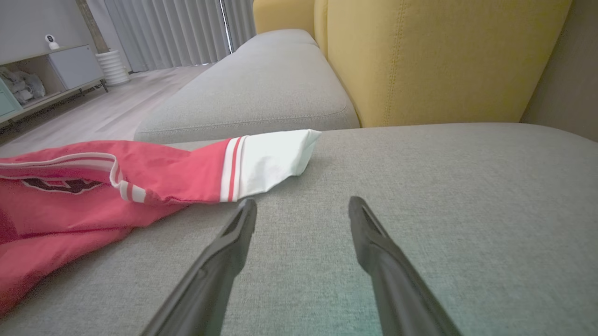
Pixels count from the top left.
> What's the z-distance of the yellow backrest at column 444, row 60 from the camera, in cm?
37.9 cm.
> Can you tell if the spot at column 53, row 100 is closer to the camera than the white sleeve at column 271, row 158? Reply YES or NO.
NO.
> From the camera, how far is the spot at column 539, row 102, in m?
0.415 m.
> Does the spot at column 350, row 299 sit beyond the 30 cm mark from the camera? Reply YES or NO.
NO.
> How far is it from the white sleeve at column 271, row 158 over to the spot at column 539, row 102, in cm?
53.7 cm.
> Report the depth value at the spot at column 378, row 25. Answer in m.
0.411 m.
